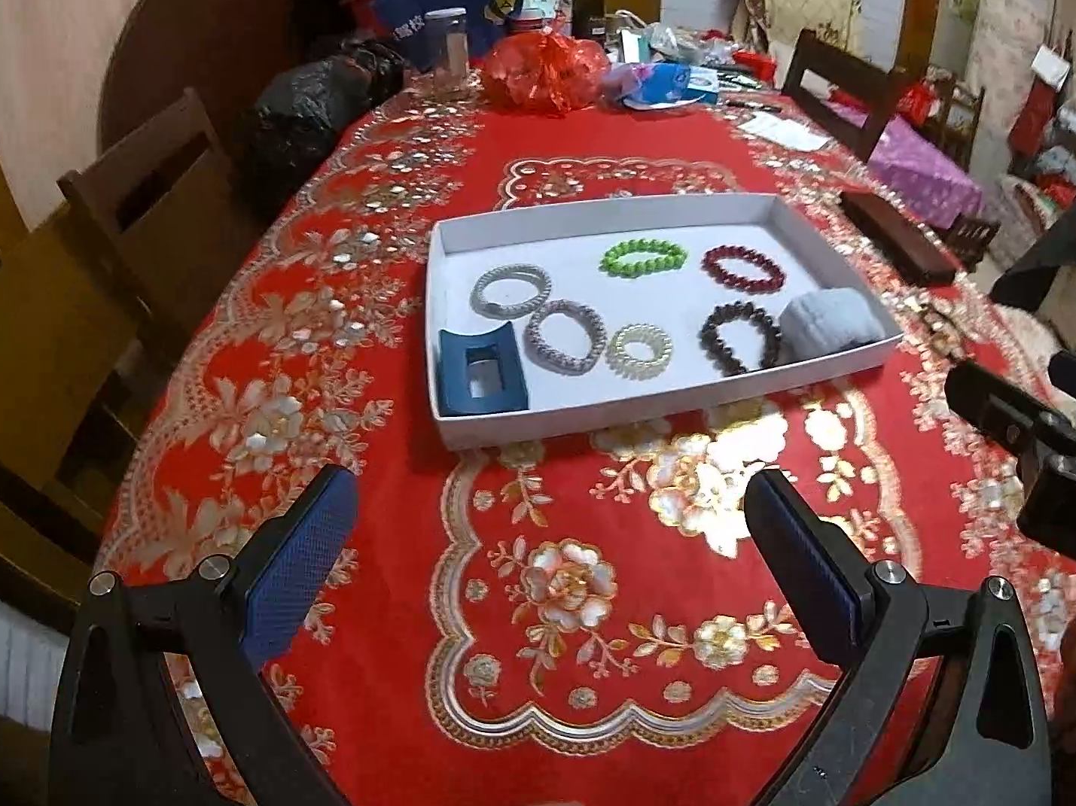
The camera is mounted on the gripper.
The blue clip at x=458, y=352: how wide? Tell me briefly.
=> Close to 0.049 m.
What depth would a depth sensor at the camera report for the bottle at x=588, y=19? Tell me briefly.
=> Roughly 0.815 m from the viewpoint.
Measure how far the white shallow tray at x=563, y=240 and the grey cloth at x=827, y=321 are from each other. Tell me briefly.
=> Approximately 0.236 m.
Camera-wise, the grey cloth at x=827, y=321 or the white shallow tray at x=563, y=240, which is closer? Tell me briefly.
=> That's the grey cloth.
